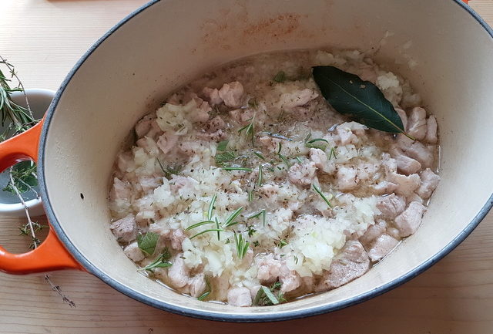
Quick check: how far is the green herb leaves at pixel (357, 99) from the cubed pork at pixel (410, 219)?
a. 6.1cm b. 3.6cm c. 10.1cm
c. 10.1cm
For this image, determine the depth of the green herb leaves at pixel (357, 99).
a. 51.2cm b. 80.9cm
a. 51.2cm
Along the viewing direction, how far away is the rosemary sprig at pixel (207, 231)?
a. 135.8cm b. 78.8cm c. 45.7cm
c. 45.7cm
